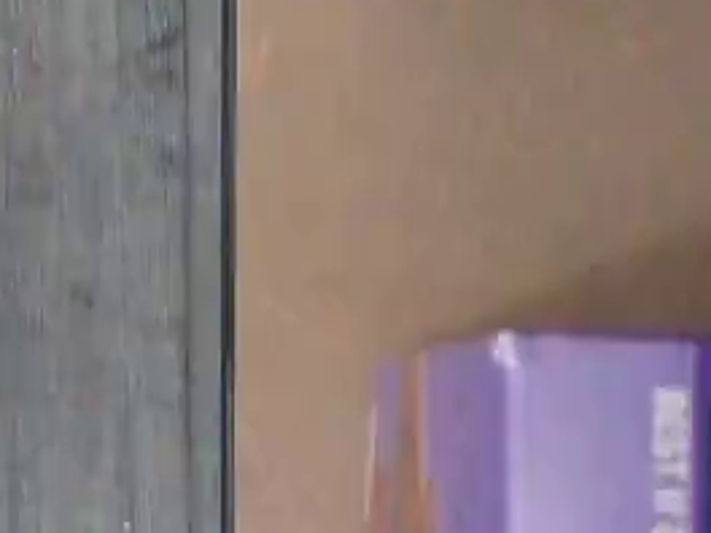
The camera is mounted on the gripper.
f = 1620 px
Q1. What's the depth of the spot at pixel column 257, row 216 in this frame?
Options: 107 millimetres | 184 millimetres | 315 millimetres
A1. 315 millimetres

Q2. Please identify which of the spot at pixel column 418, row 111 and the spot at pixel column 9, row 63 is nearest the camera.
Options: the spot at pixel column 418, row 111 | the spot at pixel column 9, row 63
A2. the spot at pixel column 418, row 111

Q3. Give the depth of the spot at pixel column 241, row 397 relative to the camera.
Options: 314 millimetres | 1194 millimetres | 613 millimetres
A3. 314 millimetres

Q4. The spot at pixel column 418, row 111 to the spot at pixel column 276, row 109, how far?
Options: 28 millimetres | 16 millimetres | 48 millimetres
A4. 28 millimetres

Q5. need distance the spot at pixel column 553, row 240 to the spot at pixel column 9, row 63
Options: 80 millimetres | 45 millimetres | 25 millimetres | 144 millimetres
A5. 144 millimetres

